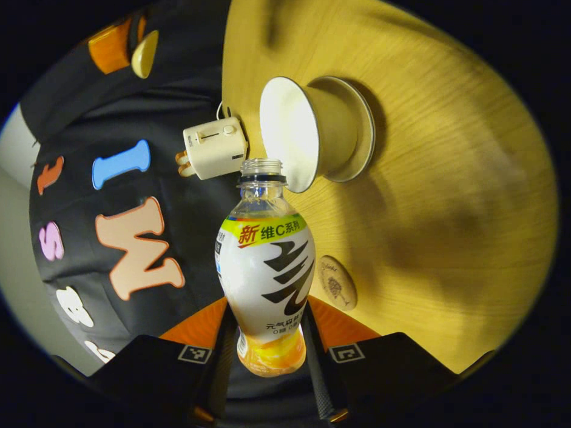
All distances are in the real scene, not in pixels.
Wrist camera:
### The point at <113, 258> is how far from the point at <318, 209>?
0.802 meters

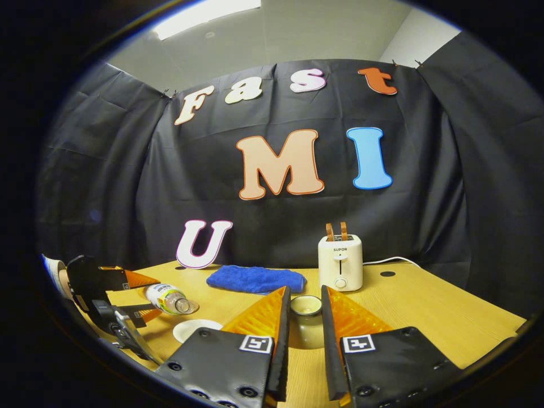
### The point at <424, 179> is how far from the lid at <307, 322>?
0.740 meters

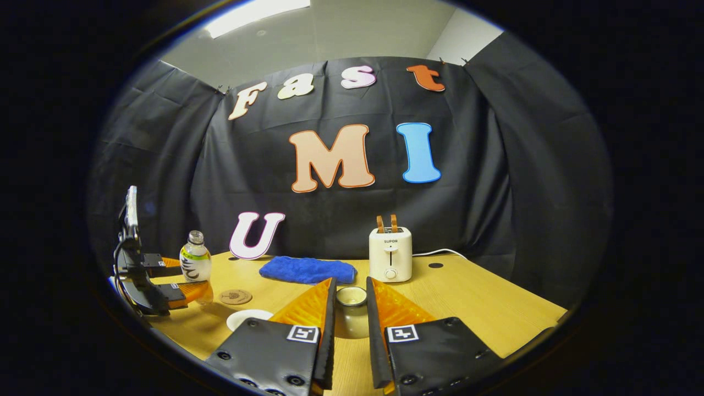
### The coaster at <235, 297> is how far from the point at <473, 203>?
0.908 meters

